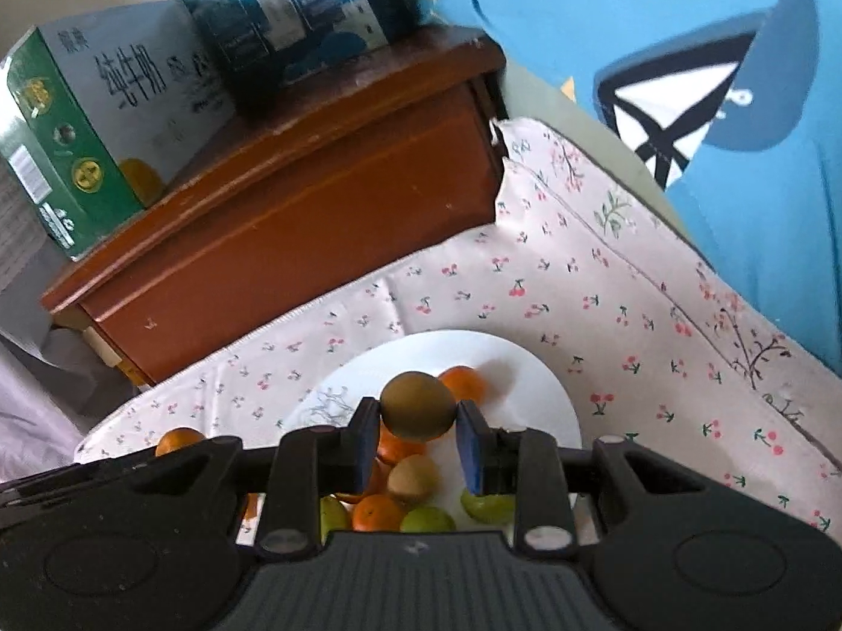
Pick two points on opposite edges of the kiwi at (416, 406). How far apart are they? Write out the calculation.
Physical size ≈ 2.3 cm
Edges: (400, 374), (433, 439)
Apparent size = sqrt((433 - 400)^2 + (439 - 374)^2) = 73 px
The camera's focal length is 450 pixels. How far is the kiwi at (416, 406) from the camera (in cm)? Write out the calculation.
Distance = focal length * physical size / apparent size = 450 * 2.3 / 73 = 14.2 cm
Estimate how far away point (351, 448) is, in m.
0.100
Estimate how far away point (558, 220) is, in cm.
30.6
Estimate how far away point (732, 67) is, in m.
0.102
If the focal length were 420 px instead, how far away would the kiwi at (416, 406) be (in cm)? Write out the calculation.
Distance = focal length * physical size / apparent size = 420 * 2.3 / 73 = 13.2 cm
